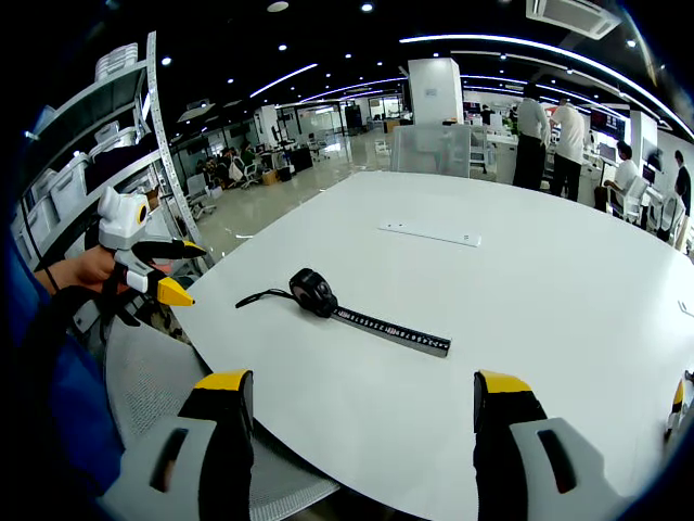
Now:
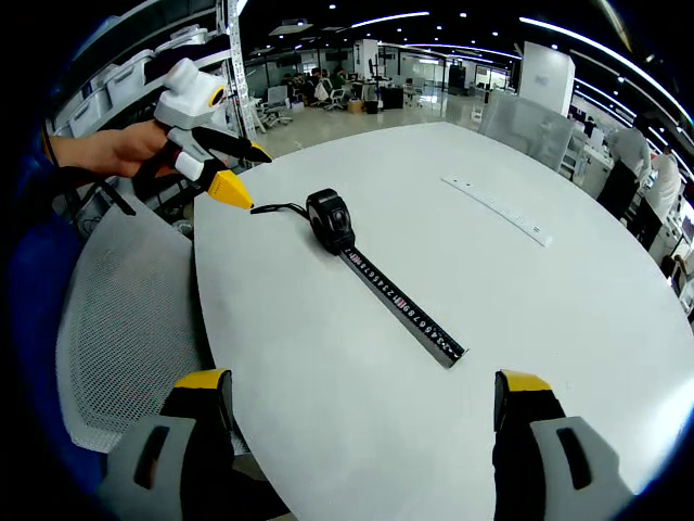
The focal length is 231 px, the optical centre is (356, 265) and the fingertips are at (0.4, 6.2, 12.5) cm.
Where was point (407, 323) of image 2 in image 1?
[402, 342]
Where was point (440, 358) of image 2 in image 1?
[436, 353]
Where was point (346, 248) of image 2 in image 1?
[333, 309]
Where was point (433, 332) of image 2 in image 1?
[423, 339]
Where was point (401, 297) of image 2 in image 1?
[391, 327]
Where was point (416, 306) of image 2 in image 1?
[404, 328]
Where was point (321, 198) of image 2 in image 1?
[303, 277]
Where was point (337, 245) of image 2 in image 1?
[327, 310]
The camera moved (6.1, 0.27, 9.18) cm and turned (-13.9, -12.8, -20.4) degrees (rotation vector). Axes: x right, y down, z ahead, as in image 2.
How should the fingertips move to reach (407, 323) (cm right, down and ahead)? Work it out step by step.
Match in image 1: (402, 342)
Lens distortion: small
Corrected for the turn = (402, 342) rotated by (13.9, 12.8, 20.4) degrees = (433, 307)
Parallax in x = 433 - 407 = 26 px
Pixels from centre = 433 - 356 = 77 px
Depth = (focal length * move right - pixels from centre * move ahead) / parallax = (231 * 6.1 - 77 * 9.18) / 26 = (1409.1 - 706.86) / 26 = 702.24 / 26 = 27.0 cm
Right of the camera ≈ 6.2 cm
Down from the camera ≈ 7.1 cm
From the fingertips = (right, down, depth) - fingertips = (6.2, 7.1, 27.0) - (0.4, 6.2, 12.5) = (5.8, 0.9, 14.5) cm
Would closing now pinch that exact spot? no
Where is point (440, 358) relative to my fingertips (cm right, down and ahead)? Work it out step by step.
Match in image 1: (436, 353)
Lens distortion: too large to triangulate
Depth by eye ≈ 23.5 cm
Right of the camera ≈ 9.6 cm
Down from the camera ≈ 10.5 cm
From the fingertips = (right, down, depth) - fingertips = (9.6, 10.5, 23.5) - (0.4, 6.2, 12.5) = (9.2, 4.3, 11.0) cm
Would closing now pinch that exact spot? no
